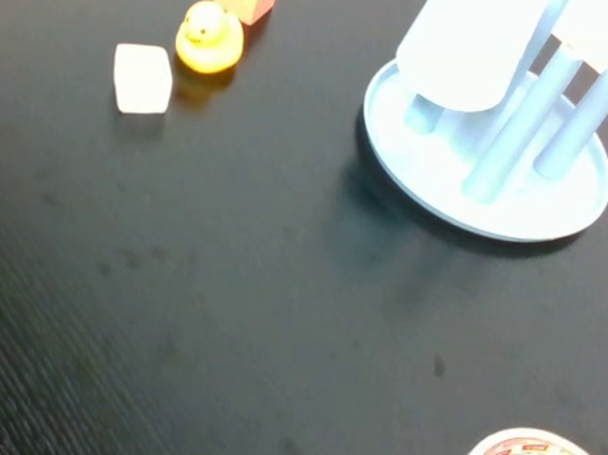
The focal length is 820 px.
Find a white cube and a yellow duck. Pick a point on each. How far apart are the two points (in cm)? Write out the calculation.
White cube: pixel (141, 65), depth ≈ 57.1 cm
Yellow duck: pixel (210, 31), depth ≈ 59.5 cm
Gap across the image ≈ 5.7 cm
Depth gap = 59.5 − 57.1 = 2.4 cm
Distance = √(gap across the image² + depth gap²) = √(5.7² + 2.4²) = 6.2 cm
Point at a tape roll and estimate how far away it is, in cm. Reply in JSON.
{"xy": [535, 444], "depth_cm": 46.7}
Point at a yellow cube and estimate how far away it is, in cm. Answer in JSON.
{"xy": [247, 4], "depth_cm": 64.2}
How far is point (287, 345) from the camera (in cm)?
48.5
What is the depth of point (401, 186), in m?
0.574
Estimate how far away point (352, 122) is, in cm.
60.7
